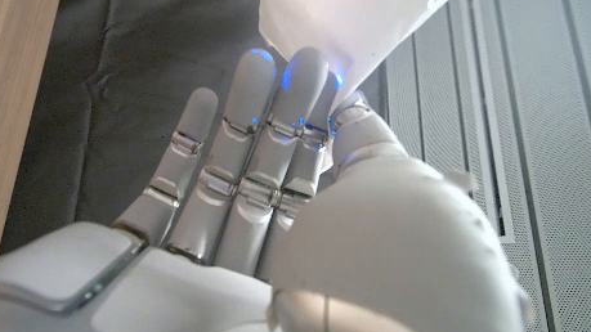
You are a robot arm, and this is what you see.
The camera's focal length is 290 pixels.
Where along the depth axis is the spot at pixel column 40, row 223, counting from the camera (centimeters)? 39.8 centimeters
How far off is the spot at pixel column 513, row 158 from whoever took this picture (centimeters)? 125.3 centimeters
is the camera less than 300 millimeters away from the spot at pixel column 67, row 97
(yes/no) no
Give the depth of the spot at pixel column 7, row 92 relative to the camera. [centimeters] 32.8 centimeters
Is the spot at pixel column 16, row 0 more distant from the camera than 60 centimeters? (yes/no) no
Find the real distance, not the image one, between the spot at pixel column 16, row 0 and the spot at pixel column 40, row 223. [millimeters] 286 millimeters
